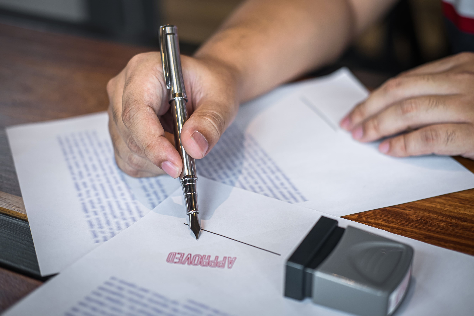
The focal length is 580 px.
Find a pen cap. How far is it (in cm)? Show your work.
Pixel: (171, 60)
Endpoints: (167, 24), (177, 96)
Apparent size = √((177 − 167)² + (96 − 24)²) = 73 px
Actual size ≈ 4.0 cm
Distance = focal length × actual size / apparent size = 580 × 4.0 / 73 = 31.8 cm
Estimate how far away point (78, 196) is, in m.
0.306
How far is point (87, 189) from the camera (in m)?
0.312
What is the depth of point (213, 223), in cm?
28.3
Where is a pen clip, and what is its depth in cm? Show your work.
Pixel: (164, 56)
Endpoints: (161, 25), (168, 89)
Apparent size = √((168 − 161)² + (89 − 25)²) = 64 px
Actual size ≈ 3.5 cm
Distance = focal length × actual size / apparent size = 580 × 3.5 / 64 = 31.7 cm
